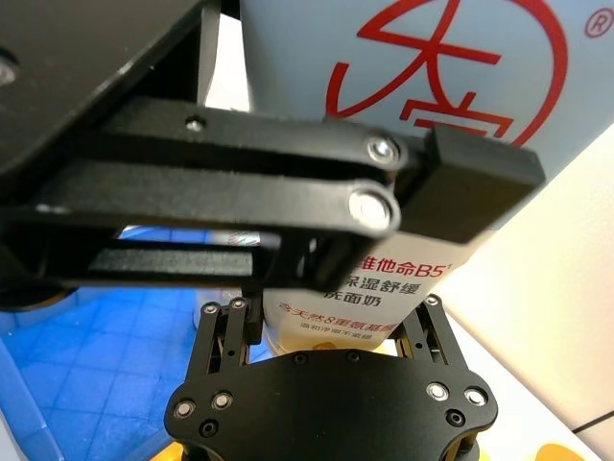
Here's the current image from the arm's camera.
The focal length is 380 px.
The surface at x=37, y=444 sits 0.21 meters from the camera.
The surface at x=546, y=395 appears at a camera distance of 0.45 meters.
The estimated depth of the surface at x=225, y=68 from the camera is 0.69 meters.
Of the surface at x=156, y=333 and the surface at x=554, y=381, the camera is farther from the surface at x=554, y=381.
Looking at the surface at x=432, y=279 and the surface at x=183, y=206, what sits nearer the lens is the surface at x=183, y=206.
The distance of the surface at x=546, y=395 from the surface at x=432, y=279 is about 0.47 meters.
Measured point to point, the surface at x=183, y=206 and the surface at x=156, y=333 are 0.33 meters apart.
